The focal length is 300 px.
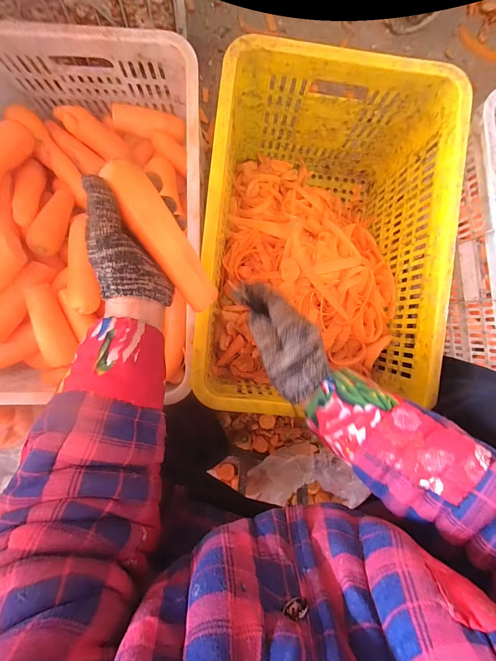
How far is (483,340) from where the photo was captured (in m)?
0.526

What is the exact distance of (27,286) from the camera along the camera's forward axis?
409 millimetres

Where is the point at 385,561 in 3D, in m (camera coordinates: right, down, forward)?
(0.087, 0.146, 0.189)

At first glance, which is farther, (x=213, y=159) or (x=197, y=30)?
(x=197, y=30)

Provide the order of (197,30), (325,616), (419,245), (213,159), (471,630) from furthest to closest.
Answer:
(197,30), (419,245), (213,159), (325,616), (471,630)

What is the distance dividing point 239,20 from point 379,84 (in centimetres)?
49.1

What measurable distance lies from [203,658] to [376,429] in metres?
0.201

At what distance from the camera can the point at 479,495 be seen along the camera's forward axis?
0.736 feet

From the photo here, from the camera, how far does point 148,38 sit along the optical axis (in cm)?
42.1

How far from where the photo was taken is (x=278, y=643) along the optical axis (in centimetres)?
15.1

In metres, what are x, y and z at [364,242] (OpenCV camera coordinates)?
(0.244, -0.184, 0.627)

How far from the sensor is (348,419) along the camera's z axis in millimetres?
281

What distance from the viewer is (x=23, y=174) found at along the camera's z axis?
1.581 ft

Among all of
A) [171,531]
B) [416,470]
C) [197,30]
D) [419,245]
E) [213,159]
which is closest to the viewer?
[416,470]

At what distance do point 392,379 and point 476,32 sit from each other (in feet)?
2.914

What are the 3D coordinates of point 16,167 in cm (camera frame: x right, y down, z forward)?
(-36.5, -25.9, 47.3)

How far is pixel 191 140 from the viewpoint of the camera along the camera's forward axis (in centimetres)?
42.7

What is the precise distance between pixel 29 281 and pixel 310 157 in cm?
59.7

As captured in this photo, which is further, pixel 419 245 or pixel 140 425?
pixel 419 245

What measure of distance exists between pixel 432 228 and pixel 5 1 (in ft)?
2.428

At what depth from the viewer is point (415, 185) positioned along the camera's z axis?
529 mm

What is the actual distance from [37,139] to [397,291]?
676 mm
